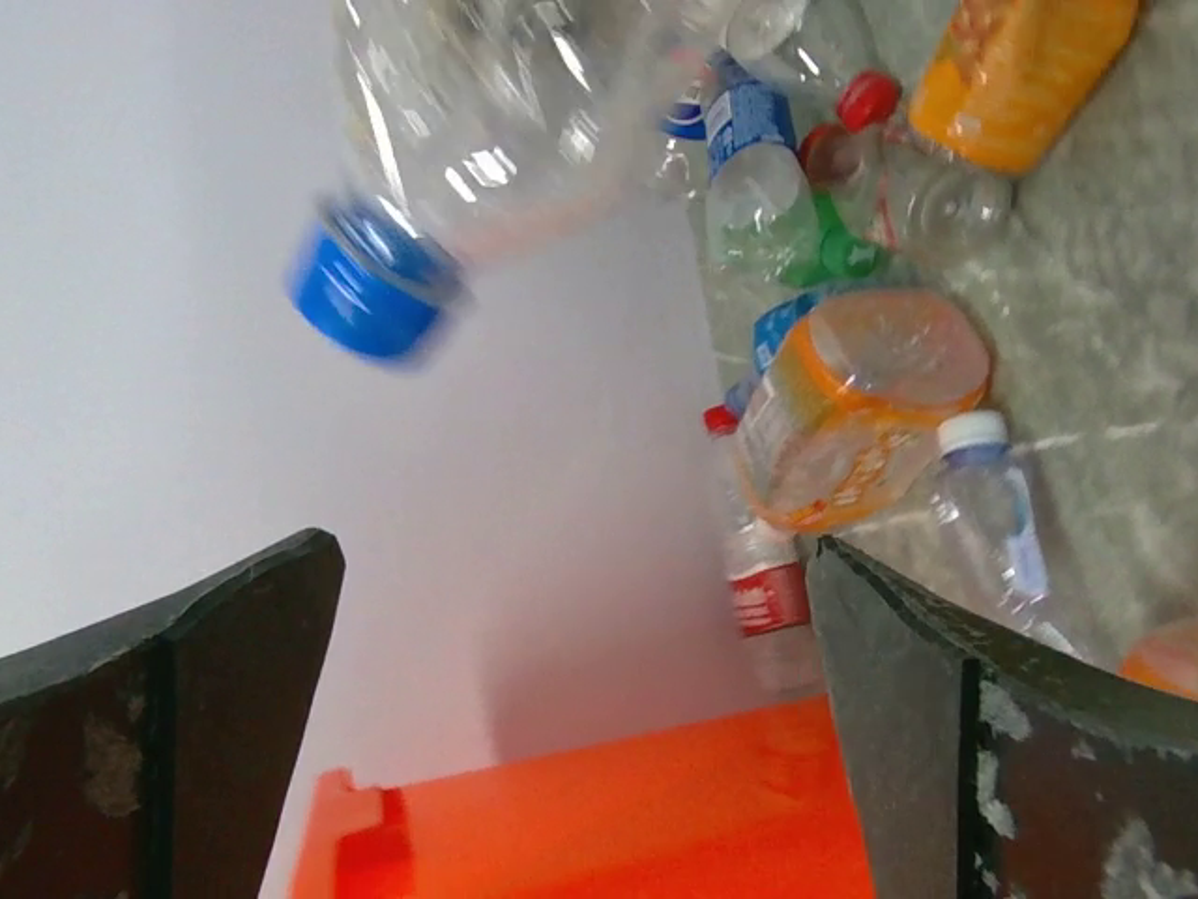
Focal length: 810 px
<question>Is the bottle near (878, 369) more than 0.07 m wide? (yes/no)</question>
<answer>Yes</answer>
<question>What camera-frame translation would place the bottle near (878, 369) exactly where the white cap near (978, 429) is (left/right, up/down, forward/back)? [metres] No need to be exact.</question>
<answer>Right: 0.05 m; down: 0.03 m; forward: 0.01 m</answer>
